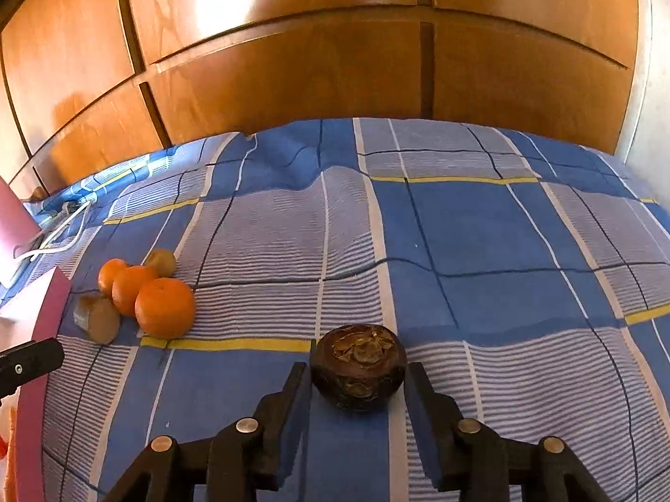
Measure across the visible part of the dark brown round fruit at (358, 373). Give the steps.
True size ≈ 3.8 cm
Endpoints: (358, 324), (358, 411)
Size in the image = 411 - 324 = 87 px
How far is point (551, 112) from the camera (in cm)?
30.9
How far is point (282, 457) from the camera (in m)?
0.071
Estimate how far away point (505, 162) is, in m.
0.249
